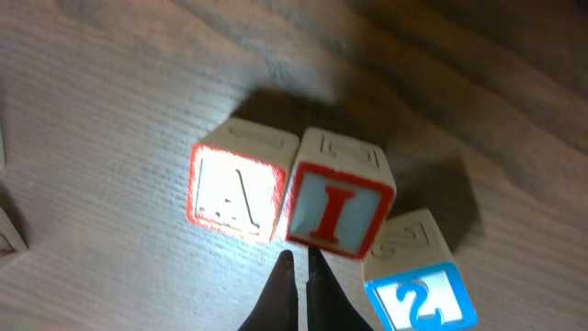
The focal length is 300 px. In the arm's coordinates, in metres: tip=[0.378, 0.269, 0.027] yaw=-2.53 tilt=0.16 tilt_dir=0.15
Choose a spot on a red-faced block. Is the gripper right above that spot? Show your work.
Red-faced block: at (342, 188)
Spot straight below the gripper: (302, 217)
Error right in the image: about 0.014 m
Error up in the image: about 0.030 m
Image right, in the arm's axes = (cos(yaw), sin(yaw)) = (cos(-2.53), sin(-2.53)) = (-0.819, -0.574)
Image up, in the arm's axes = (-sin(yaw), cos(yaw)) = (0.574, -0.819)
Move = error right * image right + error up * image up = 0.014 * (-0.819, -0.574) + 0.030 * (0.574, -0.819) = (0.006, -0.033) m
New position = tip + move = (0.378, 0.269) + (0.006, -0.033) = (0.384, 0.236) m
Length of the move = sqrt(0.006^2 + (-0.033)^2) = 0.034 m
Lined up (within 0.02 m)? 0.034 >= 0.02, so no
